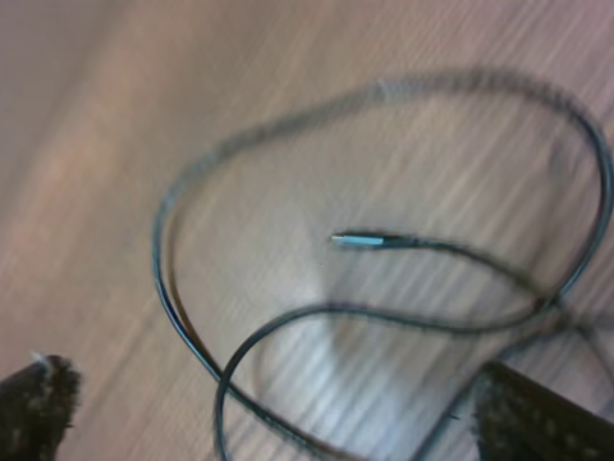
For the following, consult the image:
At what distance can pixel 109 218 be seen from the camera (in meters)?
0.278

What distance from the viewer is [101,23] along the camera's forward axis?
0.300 m

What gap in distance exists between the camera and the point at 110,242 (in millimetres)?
275

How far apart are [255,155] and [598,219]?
6.89 inches

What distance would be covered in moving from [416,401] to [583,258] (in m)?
0.101

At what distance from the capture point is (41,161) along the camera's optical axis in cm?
30.4

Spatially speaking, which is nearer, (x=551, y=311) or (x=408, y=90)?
(x=551, y=311)

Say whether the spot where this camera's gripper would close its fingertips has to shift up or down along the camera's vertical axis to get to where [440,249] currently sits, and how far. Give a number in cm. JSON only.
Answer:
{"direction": "up", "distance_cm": 2.5}

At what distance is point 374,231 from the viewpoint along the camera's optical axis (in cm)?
22.2

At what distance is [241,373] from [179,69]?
0.199m

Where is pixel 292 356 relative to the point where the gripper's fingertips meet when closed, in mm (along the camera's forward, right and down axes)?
(133, -2, 35)

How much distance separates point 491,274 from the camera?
0.203m

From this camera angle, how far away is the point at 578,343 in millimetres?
189

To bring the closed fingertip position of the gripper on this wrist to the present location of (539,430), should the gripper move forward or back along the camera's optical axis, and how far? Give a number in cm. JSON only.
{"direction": "back", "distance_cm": 1.9}

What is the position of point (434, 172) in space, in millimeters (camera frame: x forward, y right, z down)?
(216, 64, -30)

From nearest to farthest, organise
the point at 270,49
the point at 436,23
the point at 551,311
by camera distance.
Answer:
the point at 551,311, the point at 436,23, the point at 270,49

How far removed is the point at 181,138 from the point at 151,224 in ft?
0.195

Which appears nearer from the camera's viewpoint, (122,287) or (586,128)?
(586,128)

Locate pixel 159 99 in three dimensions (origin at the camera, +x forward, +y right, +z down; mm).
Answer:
(275, -101, -89)

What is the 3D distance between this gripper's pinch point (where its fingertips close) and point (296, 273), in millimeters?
138

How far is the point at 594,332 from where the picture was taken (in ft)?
0.617

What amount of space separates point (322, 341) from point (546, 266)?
0.372 feet

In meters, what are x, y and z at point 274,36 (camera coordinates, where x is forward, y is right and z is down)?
(0.253, -0.020, -0.119)

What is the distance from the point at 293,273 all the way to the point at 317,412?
75 millimetres

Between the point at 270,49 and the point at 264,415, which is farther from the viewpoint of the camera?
the point at 270,49

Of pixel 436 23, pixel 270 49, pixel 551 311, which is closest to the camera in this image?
pixel 551 311

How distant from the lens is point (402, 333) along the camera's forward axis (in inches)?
8.35
